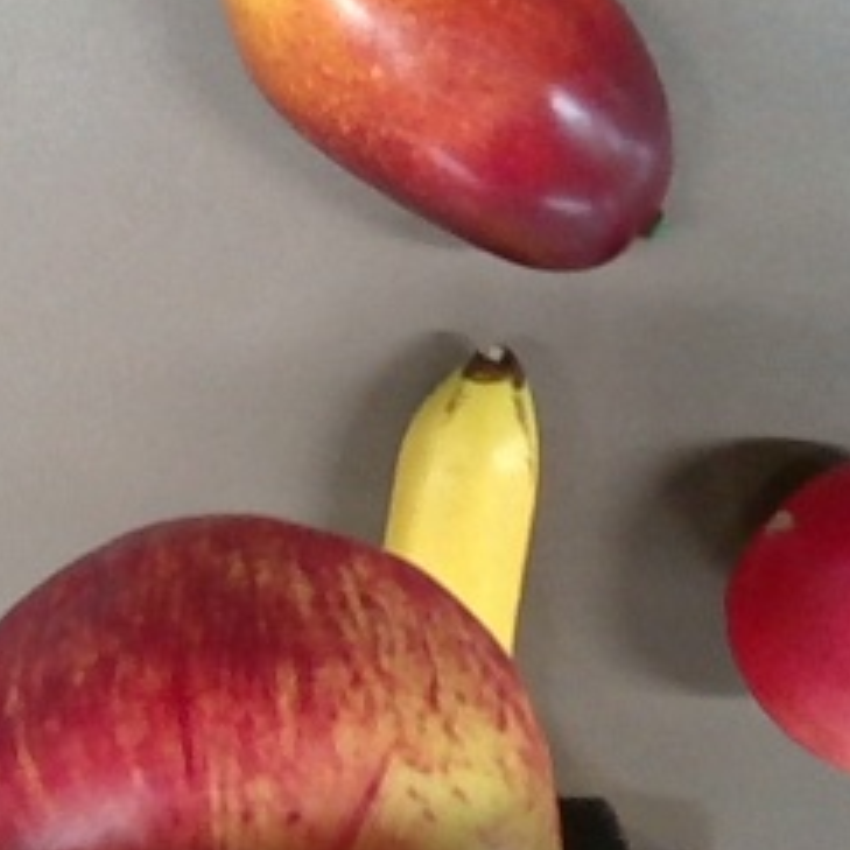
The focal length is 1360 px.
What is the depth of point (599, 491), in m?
0.38
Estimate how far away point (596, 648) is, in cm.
39.0
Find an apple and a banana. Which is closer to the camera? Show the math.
Apple: pixel (222, 834), depth ≈ 12.5 cm
Banana: pixel (463, 494), depth ≈ 33.7 cm
Comparison: 12.5 < 33.7
Closer: apple
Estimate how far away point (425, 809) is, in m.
0.13
